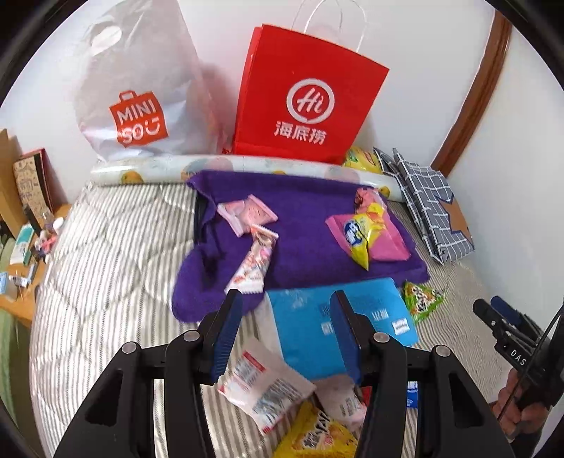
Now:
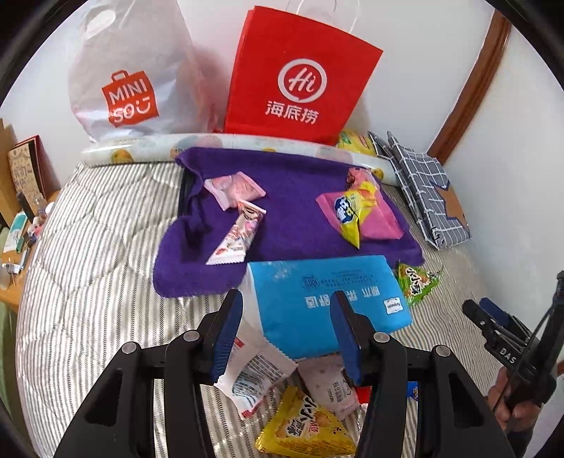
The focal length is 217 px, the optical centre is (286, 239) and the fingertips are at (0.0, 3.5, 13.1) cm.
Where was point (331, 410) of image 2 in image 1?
[343, 423]
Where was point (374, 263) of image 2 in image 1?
[383, 286]
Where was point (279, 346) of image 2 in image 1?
[298, 370]
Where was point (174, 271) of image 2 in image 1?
[193, 300]
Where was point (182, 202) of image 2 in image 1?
[197, 228]
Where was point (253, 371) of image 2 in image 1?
[274, 393]
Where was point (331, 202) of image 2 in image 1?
[340, 225]
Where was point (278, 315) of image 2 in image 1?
[297, 342]
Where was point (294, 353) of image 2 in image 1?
[312, 376]
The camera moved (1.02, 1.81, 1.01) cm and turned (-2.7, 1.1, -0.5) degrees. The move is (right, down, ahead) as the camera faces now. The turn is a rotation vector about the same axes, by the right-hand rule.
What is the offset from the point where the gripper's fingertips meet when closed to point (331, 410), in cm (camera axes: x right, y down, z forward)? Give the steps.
Match in image 1: (343, 423)
Lens distortion: too large to triangulate
Depth by eye ≈ 15.0 cm
Right of the camera ≈ 4.1 cm
Down from the camera ≈ 15.6 cm
From the fingertips = (right, down, depth) - fingertips = (4.1, 15.6, 15.0) - (0.0, 3.5, 13.1) = (4.1, 12.1, 1.9) cm
Is that point where the fingertips would close? no
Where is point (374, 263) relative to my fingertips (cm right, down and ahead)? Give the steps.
Match in image 1: (383, 286)
Lens distortion: too large to triangulate
Depth by eye ≈ 21.2 cm
Right of the camera ≈ 9.1 cm
Down from the camera ≈ 2.4 cm
From the fingertips = (right, down, depth) - fingertips = (9.1, 2.4, 21.2) - (0.0, 3.5, 13.1) = (9.1, -1.1, 8.1) cm
Is that point where the fingertips would close? no
